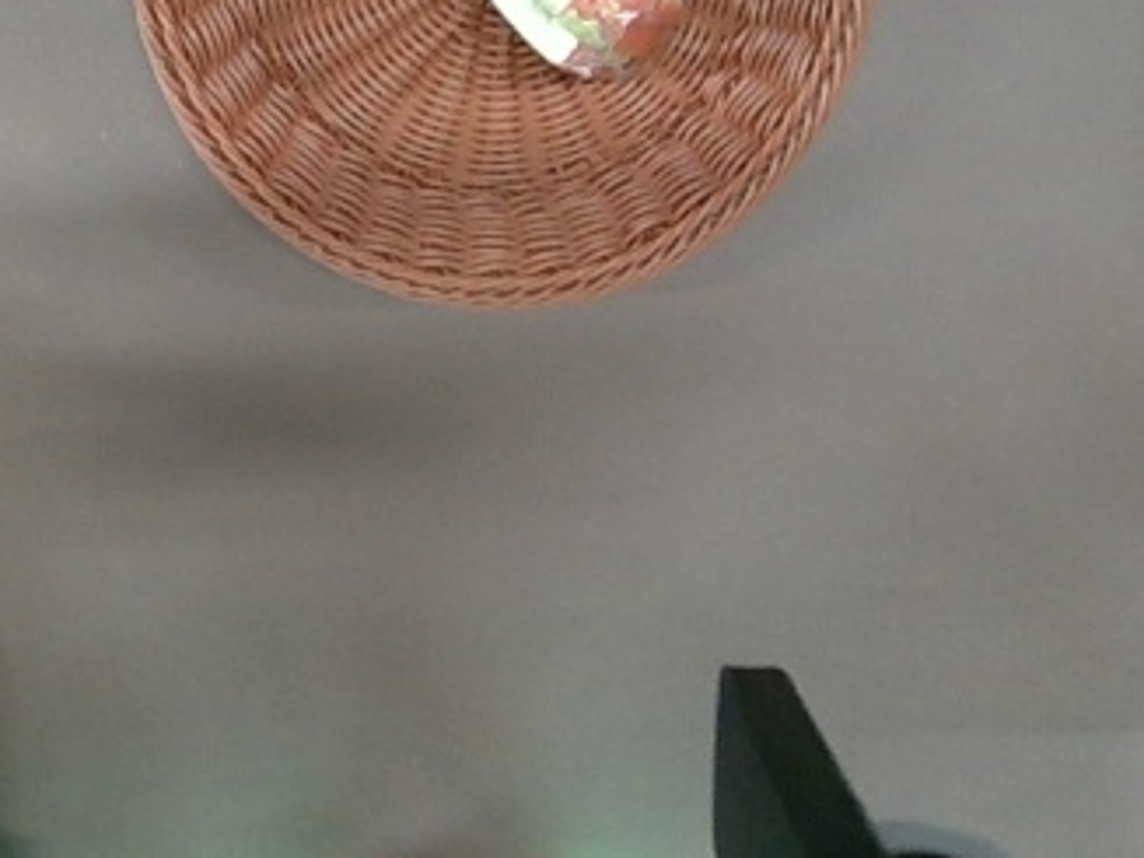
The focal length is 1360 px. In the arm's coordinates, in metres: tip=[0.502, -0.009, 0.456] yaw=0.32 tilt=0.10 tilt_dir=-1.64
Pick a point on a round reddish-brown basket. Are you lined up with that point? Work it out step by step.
Round reddish-brown basket: pixel (344, 78)
Going straight down, the gripper lands at: (432, 114)
Offset right in the image: about -0.038 m
Offset up in the image: about 0.016 m
Image right, in the arm's axes = (cos(yaw), sin(yaw)) = (cos(0.32), sin(0.32)) = (0.949, 0.315)
Image up, in the arm's axes = (-sin(yaw), cos(yaw)) = (-0.315, 0.949)
Move = offset right * image right + offset up * image up = -0.038 * (0.949, 0.315) + 0.016 * (-0.315, 0.949) = (-0.041, 0.003) m
Goal = tip + move = (0.502, -0.009) + (-0.041, 0.003) = (0.461, -0.006) m
Length of the move = sqrt((-0.041)^2 + 0.003^2) = 0.041 m
Lined up (within 0.02 m)? 0.041 >= 0.02, so no
